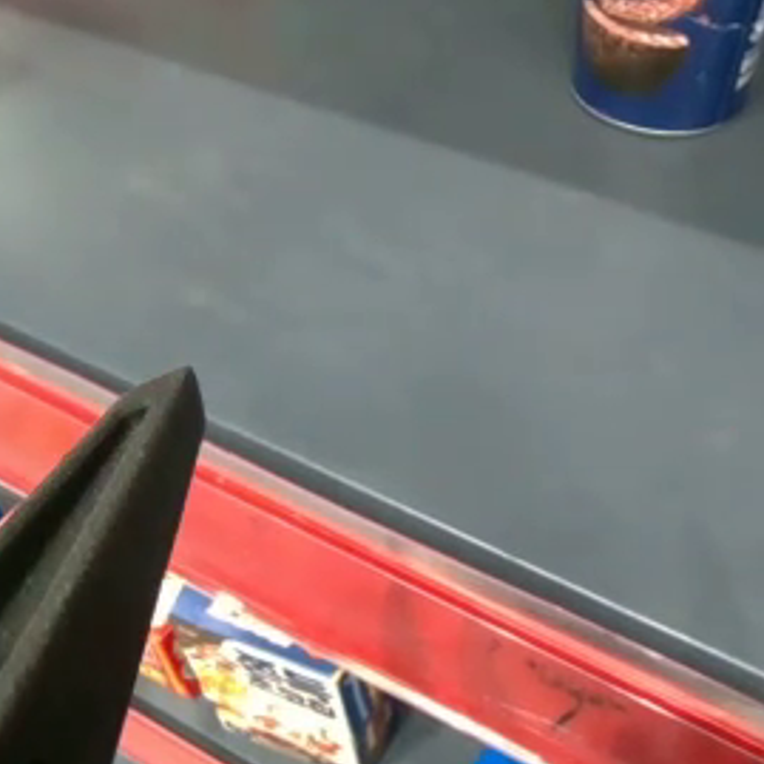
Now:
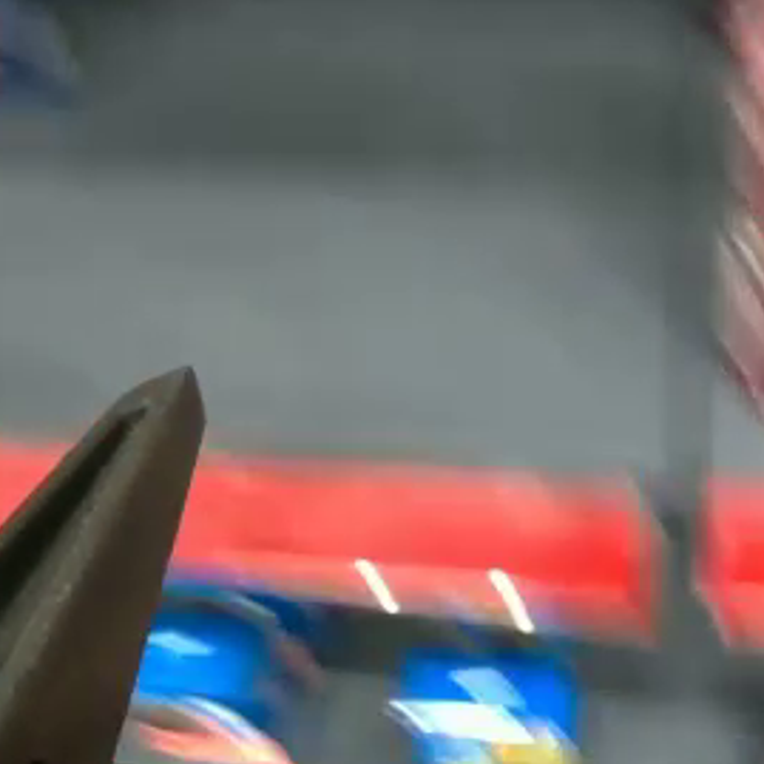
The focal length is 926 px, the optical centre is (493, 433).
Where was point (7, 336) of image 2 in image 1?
[699, 491]
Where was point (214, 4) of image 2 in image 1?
out of view
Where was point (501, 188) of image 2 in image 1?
out of view
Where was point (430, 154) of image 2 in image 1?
out of view
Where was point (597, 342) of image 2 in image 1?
out of view
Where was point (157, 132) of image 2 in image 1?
out of view
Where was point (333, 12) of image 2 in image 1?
out of view
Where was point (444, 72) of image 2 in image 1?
out of view
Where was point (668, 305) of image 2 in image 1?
out of view
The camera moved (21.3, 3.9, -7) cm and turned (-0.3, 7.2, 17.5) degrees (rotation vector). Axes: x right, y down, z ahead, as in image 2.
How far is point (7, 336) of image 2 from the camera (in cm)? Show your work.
In image 1: (699, 491)
Lens distortion: small
With the camera's turn undone = (699, 491) rotated by (0.3, -7.2, -17.5) degrees = (588, 439)
Disparity in x = 588 - 7 = 581 px
Pixels from centre = 588 - 493 = 95 px
Depth = (focal length * move right - pixels from centre * move ahead) / disparity = (926 * 21.3 - 95 * (-7)) / 581 = (19723.8 - (-665)) / 581 = 20388.8 / 581 = 35.1 cm
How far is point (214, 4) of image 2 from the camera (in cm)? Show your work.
In image 1: out of view, so can't triangulate
Depth: about 48.4 cm
